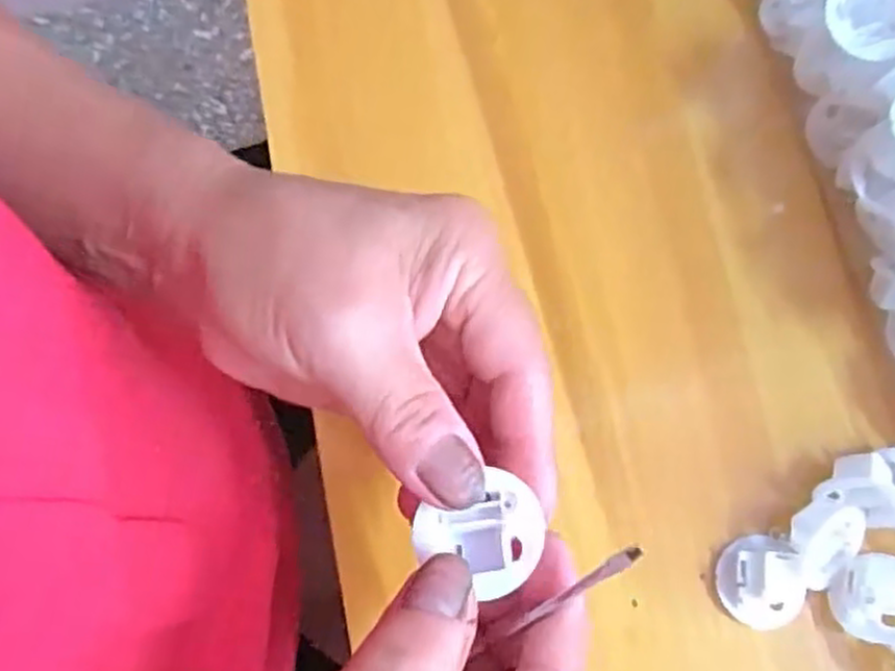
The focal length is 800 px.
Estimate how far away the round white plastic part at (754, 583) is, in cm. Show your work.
Edge pixels: (759, 534), (759, 632)
True size: about 3.6 cm
Size in the image = 632 - 534 = 98 px
Distance = focal length * true size / size in the image = 800 * 3.6 / 98 = 29.4 cm
